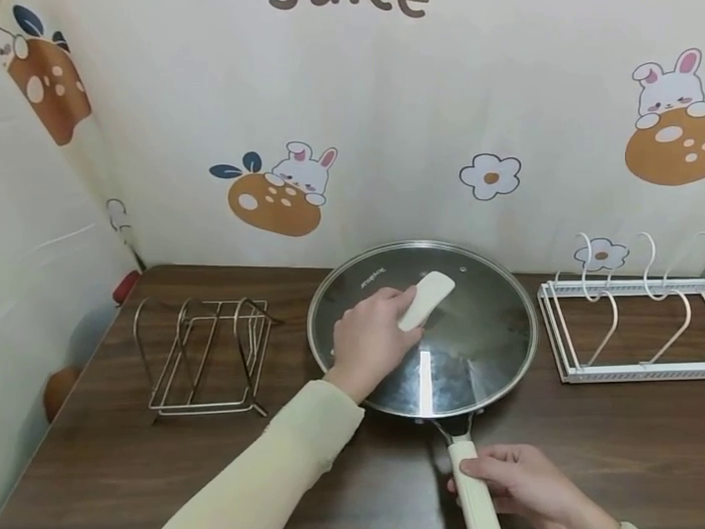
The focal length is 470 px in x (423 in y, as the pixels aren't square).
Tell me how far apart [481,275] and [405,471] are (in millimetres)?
320

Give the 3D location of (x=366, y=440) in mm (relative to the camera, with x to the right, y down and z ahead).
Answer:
(21, 252, 625)

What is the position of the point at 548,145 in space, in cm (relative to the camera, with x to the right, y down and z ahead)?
(25.6, -17.3, 56.9)

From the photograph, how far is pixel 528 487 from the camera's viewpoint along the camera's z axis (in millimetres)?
430

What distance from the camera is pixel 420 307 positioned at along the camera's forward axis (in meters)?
0.57

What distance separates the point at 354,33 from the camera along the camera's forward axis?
0.49 meters

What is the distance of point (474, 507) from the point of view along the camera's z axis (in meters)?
0.45

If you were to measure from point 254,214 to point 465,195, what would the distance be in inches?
12.39

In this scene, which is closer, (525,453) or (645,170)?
(525,453)

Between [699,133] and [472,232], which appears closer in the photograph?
[699,133]

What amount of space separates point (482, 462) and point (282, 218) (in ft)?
1.50

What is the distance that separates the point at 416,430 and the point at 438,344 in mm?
158

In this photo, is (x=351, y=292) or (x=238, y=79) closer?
(x=238, y=79)

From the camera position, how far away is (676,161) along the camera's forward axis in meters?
0.56

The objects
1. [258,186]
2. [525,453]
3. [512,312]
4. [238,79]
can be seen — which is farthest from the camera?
[512,312]

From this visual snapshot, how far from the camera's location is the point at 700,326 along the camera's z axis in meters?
0.67

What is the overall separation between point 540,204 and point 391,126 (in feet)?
0.85

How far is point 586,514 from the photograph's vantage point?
0.40 m

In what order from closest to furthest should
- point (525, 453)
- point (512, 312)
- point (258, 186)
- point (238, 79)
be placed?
point (525, 453), point (238, 79), point (258, 186), point (512, 312)

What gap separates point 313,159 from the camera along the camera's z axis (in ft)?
2.02

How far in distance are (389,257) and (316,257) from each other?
137 mm

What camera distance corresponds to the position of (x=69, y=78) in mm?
642

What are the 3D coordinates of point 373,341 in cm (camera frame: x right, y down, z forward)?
(2.3, 8.6, 48.0)
